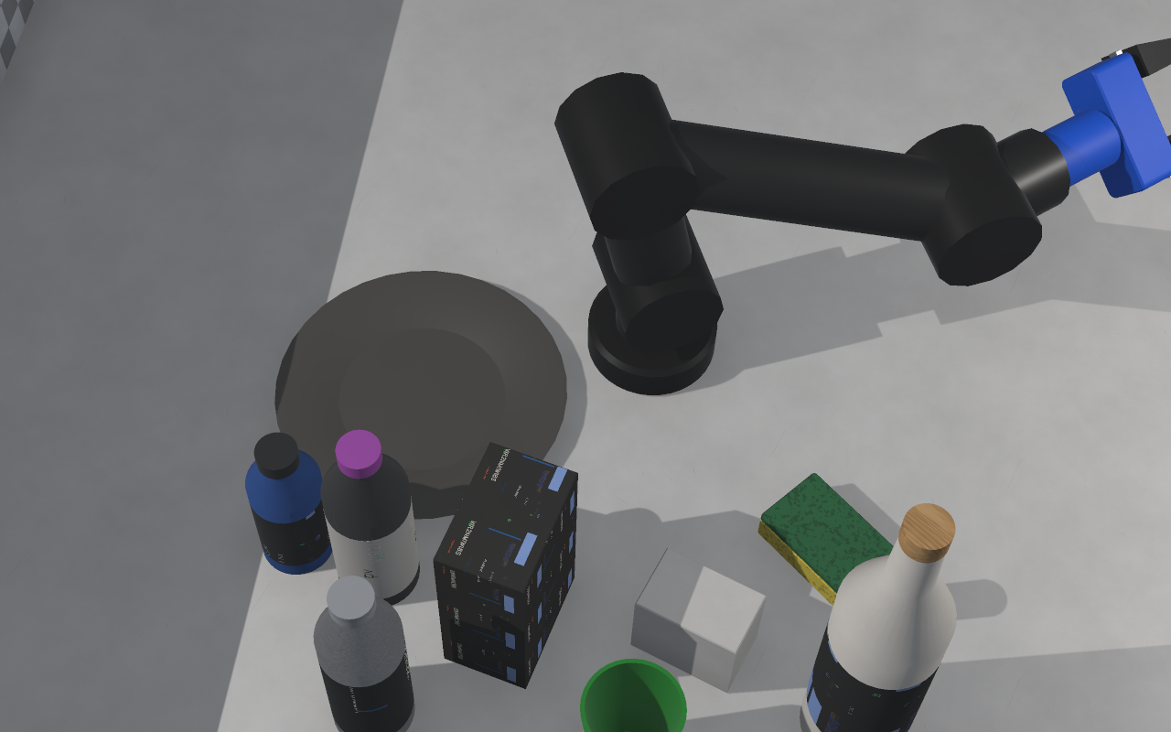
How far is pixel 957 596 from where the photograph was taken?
134.4 centimetres

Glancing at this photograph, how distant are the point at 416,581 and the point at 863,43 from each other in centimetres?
65.9

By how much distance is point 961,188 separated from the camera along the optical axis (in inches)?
48.93

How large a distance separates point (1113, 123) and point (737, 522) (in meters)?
0.402

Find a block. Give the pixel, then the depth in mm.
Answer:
[696,619], 1252 mm

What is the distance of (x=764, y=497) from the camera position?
1.386 metres

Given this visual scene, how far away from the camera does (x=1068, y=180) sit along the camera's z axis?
1.280m

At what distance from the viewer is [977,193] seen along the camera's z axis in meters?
1.238

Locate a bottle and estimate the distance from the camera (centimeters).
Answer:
(288, 505), 125.9 centimeters

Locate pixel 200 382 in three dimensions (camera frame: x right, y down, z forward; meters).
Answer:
(-0.304, 0.013, 1.431)

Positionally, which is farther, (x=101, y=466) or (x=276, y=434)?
(x=101, y=466)

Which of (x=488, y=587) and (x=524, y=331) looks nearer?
(x=488, y=587)

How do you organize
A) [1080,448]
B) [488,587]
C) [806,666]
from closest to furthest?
[488,587] → [806,666] → [1080,448]

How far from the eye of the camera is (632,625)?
1.288m

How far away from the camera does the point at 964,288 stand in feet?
4.902

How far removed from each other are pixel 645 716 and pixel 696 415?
0.881 ft

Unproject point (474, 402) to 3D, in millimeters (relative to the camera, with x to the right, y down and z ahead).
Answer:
(-87, 28, 1421)

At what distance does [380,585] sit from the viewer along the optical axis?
4.257ft

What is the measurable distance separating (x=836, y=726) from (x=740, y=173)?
1.241ft
